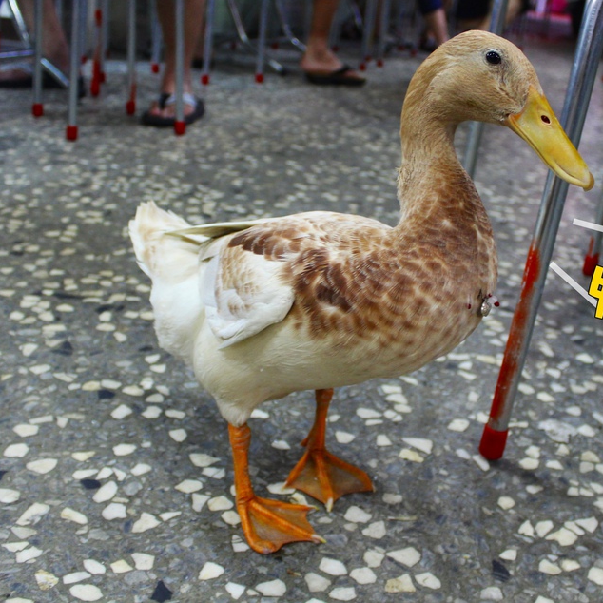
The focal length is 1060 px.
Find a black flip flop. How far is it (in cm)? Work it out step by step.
Location: (170, 121)
Edge pixels: (141, 118), (204, 106)
Span in the image = √((204 - 141)² + (118 - 106)²) = 64 px
Real span ≈ 12.9 cm
Distance from the camera = focal length · real span / span in the image = 1060 · 12.9 / 64 = 213.7 cm
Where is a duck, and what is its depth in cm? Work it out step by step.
Location: (347, 276)
Edge pixels: (223, 416), (534, 69)
Span in the image = √((534 - 223)² + (416 - 69)²) = 466 px
Real span ≈ 38.3 cm
Distance from the camera = focal length · real span / span in the image = 1060 · 38.3 / 466 = 87.1 cm
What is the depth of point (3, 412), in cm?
104.5
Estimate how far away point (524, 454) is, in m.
1.081
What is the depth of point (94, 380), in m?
1.123
